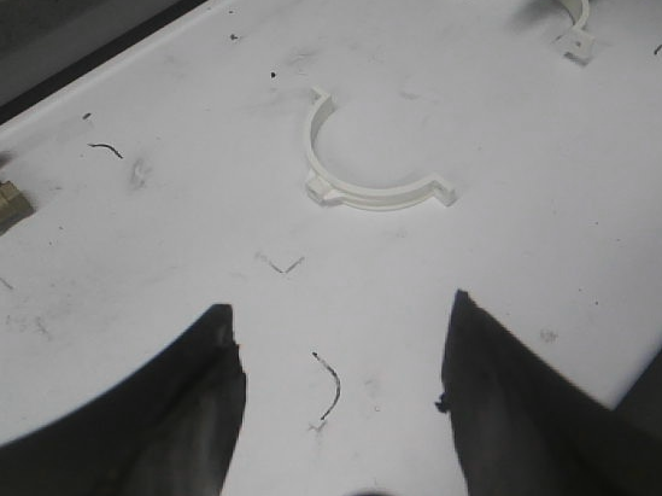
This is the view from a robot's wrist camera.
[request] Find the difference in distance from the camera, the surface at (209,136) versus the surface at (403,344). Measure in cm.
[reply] Taking the surface at (403,344) as the reference, the surface at (209,136) is farther away by 9.8 centimetres.
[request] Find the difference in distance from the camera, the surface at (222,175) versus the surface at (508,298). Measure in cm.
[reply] Taking the surface at (508,298) as the reference, the surface at (222,175) is farther away by 6.8 centimetres.
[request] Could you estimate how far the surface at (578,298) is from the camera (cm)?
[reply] The surface at (578,298) sits 38.7 centimetres from the camera.
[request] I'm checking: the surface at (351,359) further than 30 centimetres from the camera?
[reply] Yes
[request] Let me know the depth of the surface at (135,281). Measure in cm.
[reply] The surface at (135,281) has a depth from the camera of 42.0 centimetres.
